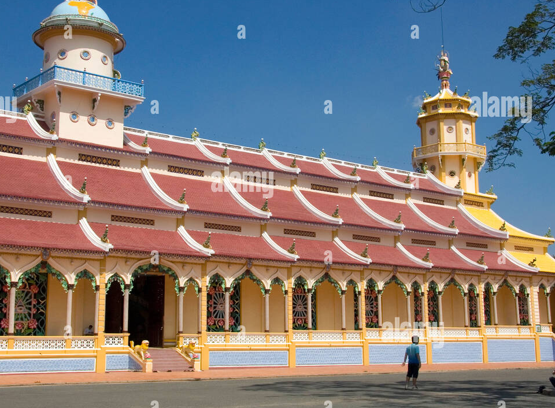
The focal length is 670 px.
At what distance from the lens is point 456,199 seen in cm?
4439

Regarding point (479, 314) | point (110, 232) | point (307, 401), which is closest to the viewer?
point (307, 401)

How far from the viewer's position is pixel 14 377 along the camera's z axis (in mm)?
20920

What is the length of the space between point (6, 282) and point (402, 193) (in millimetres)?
25317

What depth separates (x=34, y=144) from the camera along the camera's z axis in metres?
27.7

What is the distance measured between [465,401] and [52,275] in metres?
16.3

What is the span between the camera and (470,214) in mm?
43161

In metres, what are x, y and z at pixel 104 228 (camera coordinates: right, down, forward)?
(-6.88, 0.98, 26.54)

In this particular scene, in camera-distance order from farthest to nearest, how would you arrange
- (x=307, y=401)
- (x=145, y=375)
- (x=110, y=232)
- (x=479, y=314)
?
(x=479, y=314)
(x=110, y=232)
(x=145, y=375)
(x=307, y=401)

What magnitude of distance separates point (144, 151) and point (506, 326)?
22004 millimetres

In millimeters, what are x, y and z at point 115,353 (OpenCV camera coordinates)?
(-5840, 5386, 23947)

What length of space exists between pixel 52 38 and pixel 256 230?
1296 cm

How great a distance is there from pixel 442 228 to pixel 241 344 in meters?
16.4

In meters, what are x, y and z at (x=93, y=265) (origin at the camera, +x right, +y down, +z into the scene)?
(-6.74, 2.26, 24.40)

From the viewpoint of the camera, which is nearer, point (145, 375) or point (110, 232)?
point (145, 375)

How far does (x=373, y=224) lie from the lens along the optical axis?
35713 mm

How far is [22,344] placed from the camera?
72.4 ft

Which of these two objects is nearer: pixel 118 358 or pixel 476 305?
pixel 118 358

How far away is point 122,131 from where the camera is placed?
3073 cm

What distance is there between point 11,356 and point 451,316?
84.8 ft

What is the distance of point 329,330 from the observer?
108ft

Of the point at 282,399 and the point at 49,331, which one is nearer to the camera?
the point at 282,399

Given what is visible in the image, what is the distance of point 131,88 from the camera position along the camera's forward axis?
30892 millimetres
